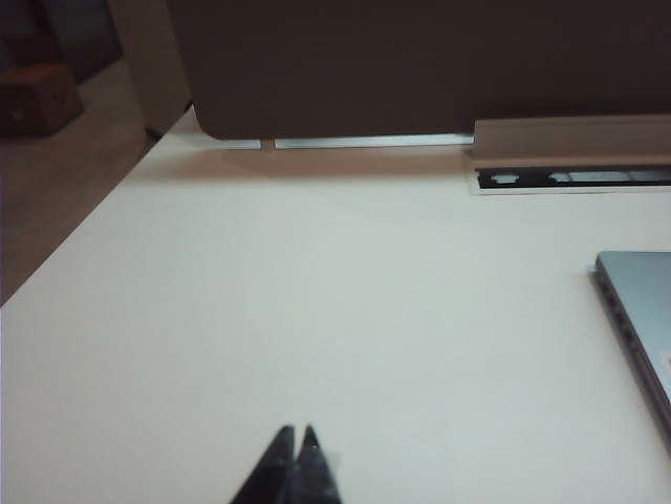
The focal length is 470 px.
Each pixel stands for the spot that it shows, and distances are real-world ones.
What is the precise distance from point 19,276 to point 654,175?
1930 millimetres

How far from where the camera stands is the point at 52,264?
22.01 inches

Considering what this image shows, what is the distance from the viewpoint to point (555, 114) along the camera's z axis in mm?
685

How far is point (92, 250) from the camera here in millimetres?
575

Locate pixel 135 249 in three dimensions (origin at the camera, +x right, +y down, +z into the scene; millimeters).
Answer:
(-249, -5, 571)

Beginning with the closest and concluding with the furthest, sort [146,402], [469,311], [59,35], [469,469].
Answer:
[469,469], [146,402], [469,311], [59,35]

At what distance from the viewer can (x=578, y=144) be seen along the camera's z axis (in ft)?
2.202

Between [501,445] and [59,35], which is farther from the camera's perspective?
[59,35]

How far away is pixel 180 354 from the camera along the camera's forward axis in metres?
0.429

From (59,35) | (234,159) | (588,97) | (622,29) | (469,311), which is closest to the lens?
(469,311)

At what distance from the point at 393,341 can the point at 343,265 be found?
124 millimetres

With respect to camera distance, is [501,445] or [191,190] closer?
[501,445]

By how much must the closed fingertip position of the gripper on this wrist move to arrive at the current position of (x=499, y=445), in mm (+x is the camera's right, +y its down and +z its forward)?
(118, 97, 242)

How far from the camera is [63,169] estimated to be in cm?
243.9

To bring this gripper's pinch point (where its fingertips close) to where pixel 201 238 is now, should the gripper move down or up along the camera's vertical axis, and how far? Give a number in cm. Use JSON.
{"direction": "up", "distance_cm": 5.5}

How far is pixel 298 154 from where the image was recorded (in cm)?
75.2

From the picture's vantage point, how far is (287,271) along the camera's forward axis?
51.5 centimetres

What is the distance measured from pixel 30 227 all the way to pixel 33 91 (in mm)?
1197

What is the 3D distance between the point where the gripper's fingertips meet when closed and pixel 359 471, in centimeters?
26.0

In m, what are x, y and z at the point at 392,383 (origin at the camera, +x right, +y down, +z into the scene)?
(0.039, 0.106, 0.386)

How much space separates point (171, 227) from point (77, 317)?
167mm

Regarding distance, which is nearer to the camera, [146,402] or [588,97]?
[146,402]

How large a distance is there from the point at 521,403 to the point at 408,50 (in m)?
0.484

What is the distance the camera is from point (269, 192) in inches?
25.97

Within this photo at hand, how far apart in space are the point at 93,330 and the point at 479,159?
0.541m

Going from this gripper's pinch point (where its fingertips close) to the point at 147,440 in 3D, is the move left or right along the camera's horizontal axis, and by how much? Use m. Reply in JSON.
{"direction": "left", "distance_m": 0.139}

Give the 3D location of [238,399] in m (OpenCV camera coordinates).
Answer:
(-0.085, 0.118, 0.384)
